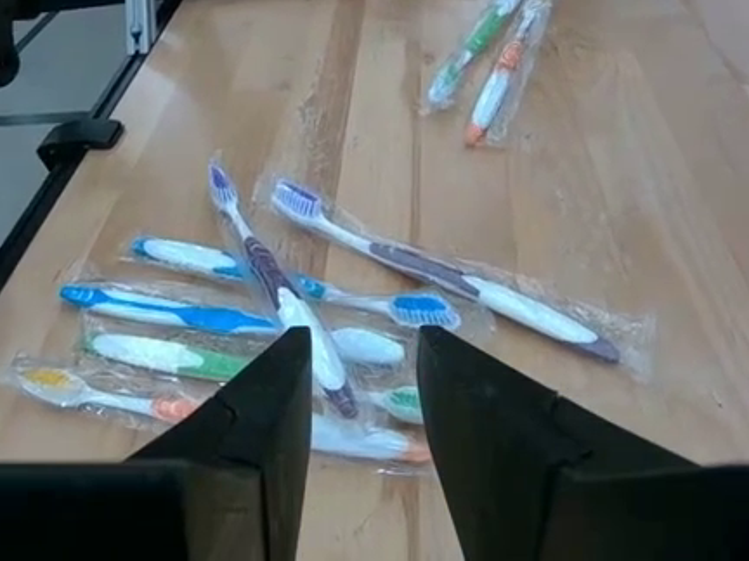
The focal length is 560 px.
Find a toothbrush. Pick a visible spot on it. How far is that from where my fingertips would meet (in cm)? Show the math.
Where the fingertips would meet: pixel (362, 346), depth ≈ 10.9 cm
Toothbrush: pixel (299, 205), depth ≈ 30.3 cm
Ahead = object depth - fingertip depth = 30.3 - 10.9 = 19.4 cm
Right of the fingertips ≈ -1.5 cm
Down from the fingertips ≈ -4.3 cm
Total distance = √(ahead² + right² + down²) = √(19.4² + (-1.5)² + (-4.3)²) = 19.9 cm
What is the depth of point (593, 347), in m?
0.230
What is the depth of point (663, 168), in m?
0.294
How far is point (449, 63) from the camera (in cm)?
39.2
